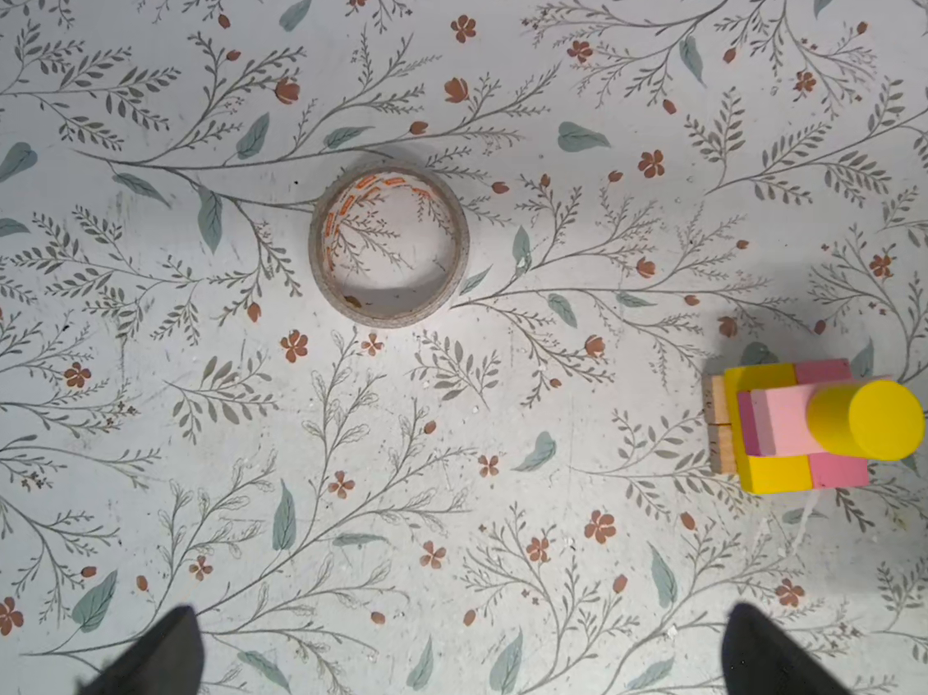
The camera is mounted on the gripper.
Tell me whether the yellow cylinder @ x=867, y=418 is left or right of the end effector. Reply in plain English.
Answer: Right, judging by the image.
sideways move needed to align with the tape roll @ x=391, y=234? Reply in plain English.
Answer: It comes to 3.8cm left.
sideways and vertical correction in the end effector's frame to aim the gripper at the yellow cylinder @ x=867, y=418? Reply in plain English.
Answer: You'd move 16.7cm right and 4.5cm down.
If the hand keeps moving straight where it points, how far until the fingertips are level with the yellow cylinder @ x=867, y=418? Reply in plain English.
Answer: Close to 12.1cm.
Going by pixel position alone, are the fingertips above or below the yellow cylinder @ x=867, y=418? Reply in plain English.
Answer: The fingertips appear below the yellow cylinder @ x=867, y=418 in the frame.
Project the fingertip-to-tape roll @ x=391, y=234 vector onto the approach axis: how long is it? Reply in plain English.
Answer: Approx. 25.8cm.
